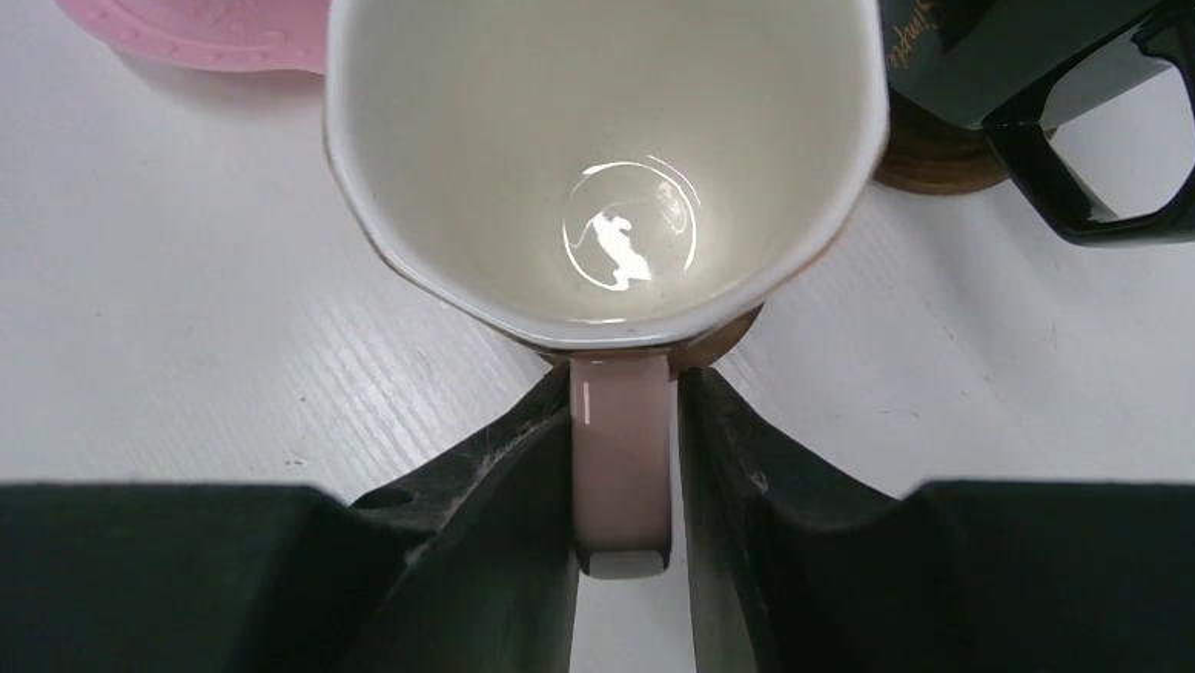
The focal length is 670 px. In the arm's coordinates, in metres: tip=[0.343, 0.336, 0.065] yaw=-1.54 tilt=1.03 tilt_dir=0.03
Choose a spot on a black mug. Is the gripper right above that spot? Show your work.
Black mug: at (1032, 20)
Where the gripper would land: (635, 382)
Error right in the picture ≈ 0.080 m
Error up in the picture ≈ 0.072 m
Picture right, in the arm's axes = (cos(yaw), sin(yaw)) = (cos(-1.54), sin(-1.54)) = (0.031, -1.000)
Picture up, in the arm's axes = (-sin(yaw), cos(yaw)) = (1.000, 0.031)
Move = error right * picture right + error up * picture up = 0.080 * (0.031, -1.000) + 0.072 * (1.000, 0.031) = (0.074, -0.078) m
Goal = tip + move = (0.343, 0.336) + (0.074, -0.078) = (0.417, 0.258) m
Distance to move = sqrt(0.074^2 + (-0.078)^2) = 0.108 m
Lined up (within 0.02 m)? 0.108 >= 0.02, so no
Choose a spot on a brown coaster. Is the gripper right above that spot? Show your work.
Brown coaster: at (937, 162)
Where the gripper would land: (635, 382)
Error right in the picture ≈ 0.094 m
Error up in the picture ≈ 0.071 m
Picture right, in the arm's axes = (cos(yaw), sin(yaw)) = (cos(-1.54), sin(-1.54)) = (0.031, -1.000)
Picture up, in the arm's axes = (-sin(yaw), cos(yaw)) = (1.000, 0.031)
Move = error right * picture right + error up * picture up = 0.094 * (0.031, -1.000) + 0.071 * (1.000, 0.031) = (0.074, -0.092) m
Goal = tip + move = (0.343, 0.336) + (0.074, -0.092) = (0.417, 0.244) m
Distance to move = sqrt(0.074^2 + (-0.092)^2) = 0.118 m
Lined up (within 0.02 m)? 0.118 >= 0.02, so no
